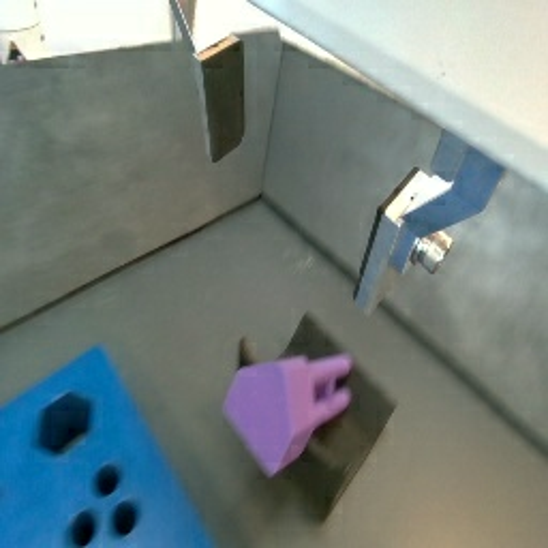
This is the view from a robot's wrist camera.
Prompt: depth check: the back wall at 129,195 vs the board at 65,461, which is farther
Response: I think the back wall.

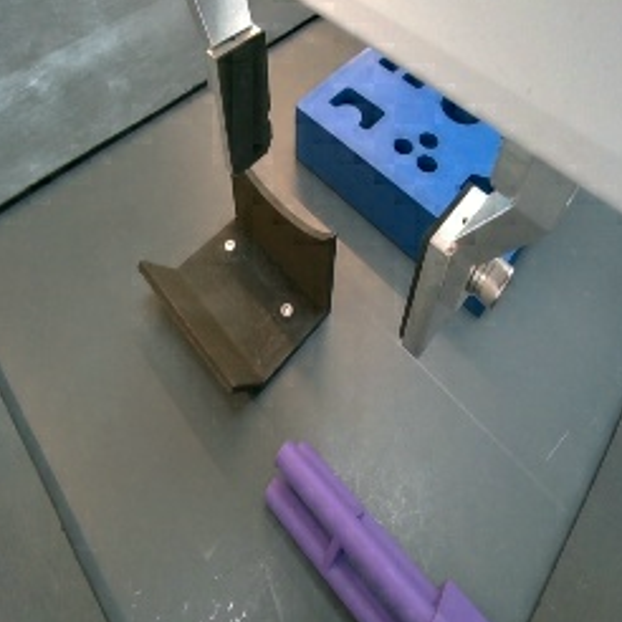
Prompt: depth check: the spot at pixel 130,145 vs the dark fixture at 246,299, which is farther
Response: I think the spot at pixel 130,145.

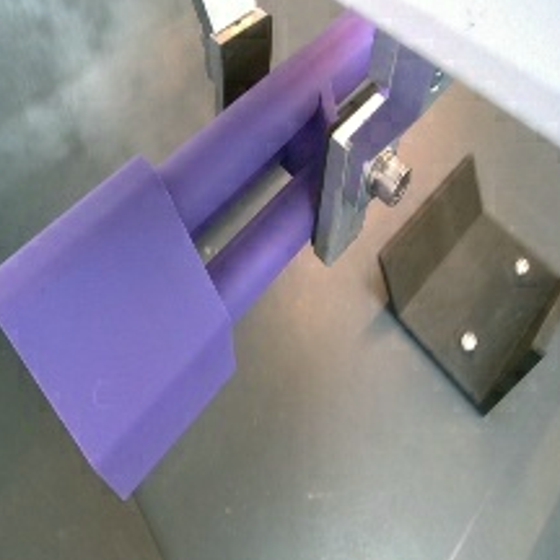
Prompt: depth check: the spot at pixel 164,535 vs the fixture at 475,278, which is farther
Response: I think the fixture at 475,278.

